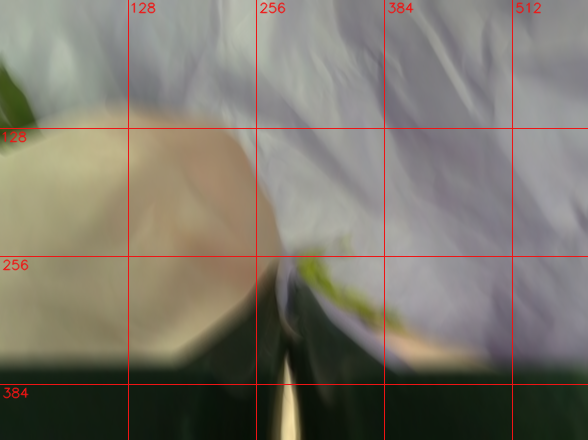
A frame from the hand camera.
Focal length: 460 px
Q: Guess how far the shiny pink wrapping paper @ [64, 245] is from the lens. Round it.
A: The depth is 19 centimeters.
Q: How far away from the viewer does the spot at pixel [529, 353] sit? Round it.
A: About 29 centimeters from the camera.
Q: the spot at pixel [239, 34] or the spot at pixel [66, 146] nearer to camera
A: The spot at pixel [66, 146] sits closer.
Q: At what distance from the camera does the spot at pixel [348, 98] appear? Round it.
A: Roughly 23 centimeters from the viewpoint.
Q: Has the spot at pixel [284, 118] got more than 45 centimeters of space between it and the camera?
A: nope
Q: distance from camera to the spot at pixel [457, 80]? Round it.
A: Roughly 21 centimeters.
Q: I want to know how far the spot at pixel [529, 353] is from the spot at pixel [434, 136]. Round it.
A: Around 16 centimeters, point to point.
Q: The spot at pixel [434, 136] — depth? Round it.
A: The spot at pixel [434, 136] sits about 23 centimeters away.
